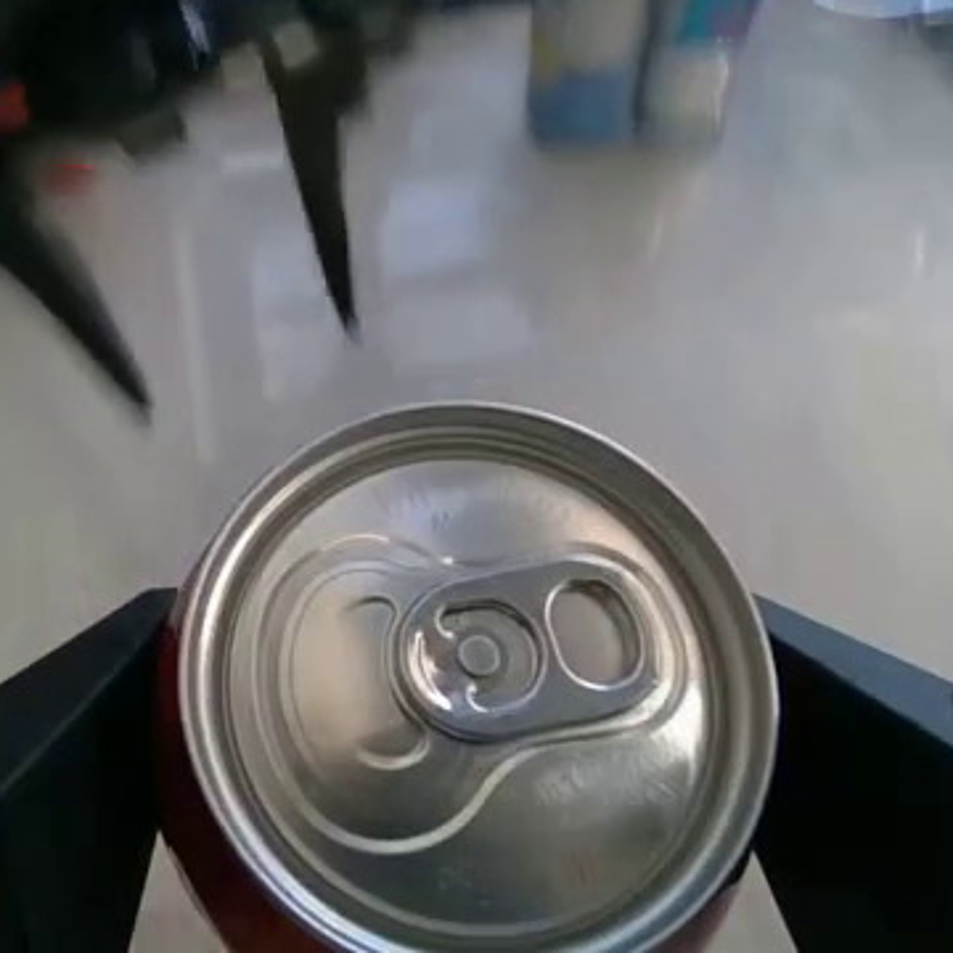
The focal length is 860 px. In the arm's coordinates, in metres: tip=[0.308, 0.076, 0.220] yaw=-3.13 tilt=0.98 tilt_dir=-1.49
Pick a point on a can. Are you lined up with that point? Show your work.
Can: pixel (467, 660)
Going straight down, the gripper lands at: (444, 624)
Error right in the image ≈ 0.003 m
Error up in the image ≈ -0.013 m
Image right, in the arm's axes = (cos(yaw), sin(yaw)) = (cos(-3.13), sin(-3.13)) = (-1.000, -0.012)
Image up, in the arm's axes = (-sin(yaw), cos(yaw)) = (0.012, -1.000)
Move = error right · image right + error up · image up = 0.003 · (-1.000, -0.012) + (-0.013) · (0.012, -1.000) = (-0.003, 0.013) m
Goal = tip + move = (0.308, 0.076) + (-0.003, 0.013) = (0.305, 0.089) m
Distance to move = √((-0.003)² + 0.013²) = 0.013 m
Lined up (within 0.02 m)? 0.013 < 0.02, so yes
